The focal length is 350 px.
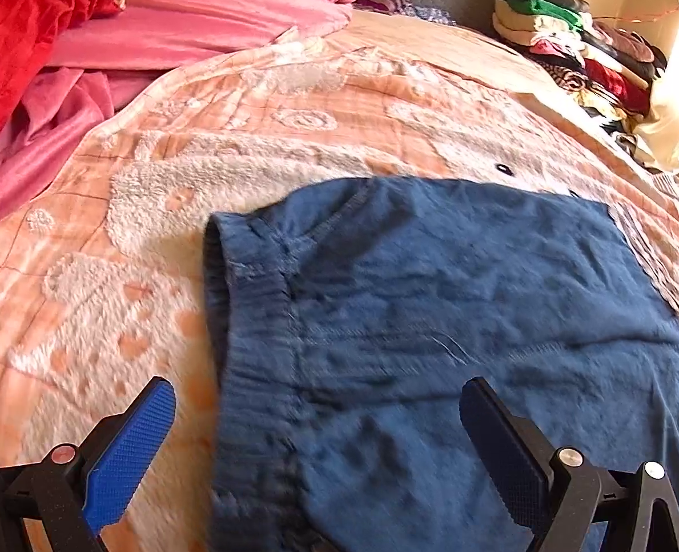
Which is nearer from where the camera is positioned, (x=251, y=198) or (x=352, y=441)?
(x=352, y=441)

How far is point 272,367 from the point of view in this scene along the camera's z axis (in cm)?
16.3

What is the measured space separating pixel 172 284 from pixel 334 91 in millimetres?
364

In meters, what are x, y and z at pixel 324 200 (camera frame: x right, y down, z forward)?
(-0.010, -0.054, 0.247)

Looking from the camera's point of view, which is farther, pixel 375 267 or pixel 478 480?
pixel 375 267

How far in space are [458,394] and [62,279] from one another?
267 millimetres

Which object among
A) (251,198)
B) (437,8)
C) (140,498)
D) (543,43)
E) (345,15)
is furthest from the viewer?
(437,8)

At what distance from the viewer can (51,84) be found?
0.840 ft

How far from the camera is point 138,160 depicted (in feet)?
0.890

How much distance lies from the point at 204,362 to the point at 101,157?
0.812 ft

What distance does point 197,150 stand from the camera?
0.286 m

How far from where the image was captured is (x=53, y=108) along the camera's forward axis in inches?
10.26

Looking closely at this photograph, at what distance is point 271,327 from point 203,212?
12.5 cm

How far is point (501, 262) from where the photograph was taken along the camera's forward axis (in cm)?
24.8

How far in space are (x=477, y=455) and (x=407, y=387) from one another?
5.5 centimetres

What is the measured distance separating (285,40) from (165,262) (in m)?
0.556

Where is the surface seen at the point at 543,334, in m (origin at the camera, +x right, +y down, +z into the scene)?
(0.139, 0.038, 0.208)

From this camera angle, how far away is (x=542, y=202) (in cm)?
30.0

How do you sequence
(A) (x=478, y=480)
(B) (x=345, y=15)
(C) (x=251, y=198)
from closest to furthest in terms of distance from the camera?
(A) (x=478, y=480) → (C) (x=251, y=198) → (B) (x=345, y=15)

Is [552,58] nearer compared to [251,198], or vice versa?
[251,198]

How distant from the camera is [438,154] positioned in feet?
1.146

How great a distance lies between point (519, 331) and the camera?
0.208 m

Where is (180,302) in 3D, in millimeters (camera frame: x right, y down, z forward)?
(-97, 16, 200)
